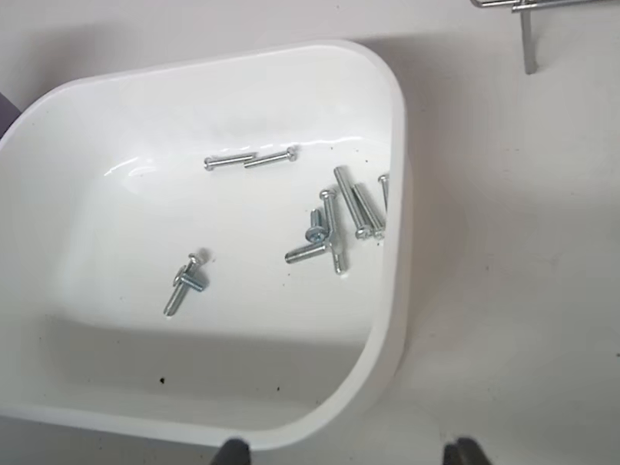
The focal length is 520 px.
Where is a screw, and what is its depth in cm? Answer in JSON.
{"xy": [343, 181], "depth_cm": 27.8}
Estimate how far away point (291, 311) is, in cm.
25.9
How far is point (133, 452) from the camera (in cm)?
25.8
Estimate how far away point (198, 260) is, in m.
0.288
